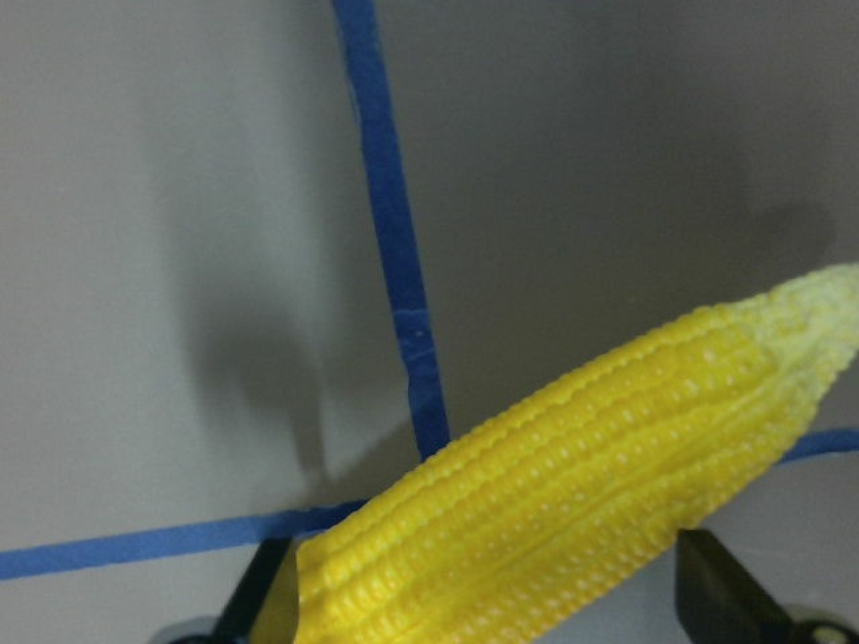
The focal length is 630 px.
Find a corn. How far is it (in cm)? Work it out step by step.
Pixel: (541, 509)
Edges: (538, 392), (647, 561)
Apparent span = sqrt((647 - 538)**2 + (561 - 392)**2) = 201 px
Real span ~ 4.7 cm
Depth = focal length * real span / apparent span = 630 * 4.7 / 201 = 14.7 cm
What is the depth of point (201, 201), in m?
0.172
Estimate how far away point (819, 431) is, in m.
0.196
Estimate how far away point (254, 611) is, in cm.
11.5
